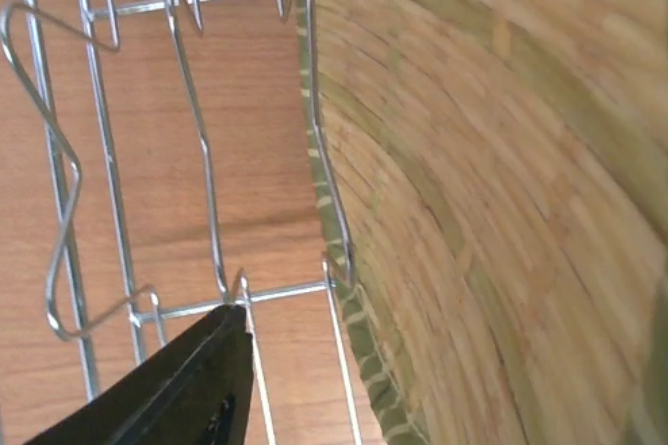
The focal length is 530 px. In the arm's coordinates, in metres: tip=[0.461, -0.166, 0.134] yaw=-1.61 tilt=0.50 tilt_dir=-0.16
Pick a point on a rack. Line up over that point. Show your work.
Rack: pixel (179, 3)
Where the gripper would land: (375, 252)
Error right in the image ≈ -0.080 m
Error up in the image ≈ 0.101 m
Image right, in the arm's axes = (cos(yaw), sin(yaw)) = (cos(-1.61), sin(-1.61)) = (-0.039, -0.999)
Image up, in the arm's axes = (-sin(yaw), cos(yaw)) = (0.999, -0.039)
Move = error right × image right + error up × image up = -0.080 × (-0.039, -0.999) + 0.101 × (0.999, -0.039) = (0.104, 0.076) m
New position = tip + move = (0.461, -0.166) + (0.104, 0.076) = (0.565, -0.090) m
Length of the move = √(0.104² + 0.076²) = 0.129 m
Lined up already (within 0.02 m)? 0.129 ≥ 0.02, so no
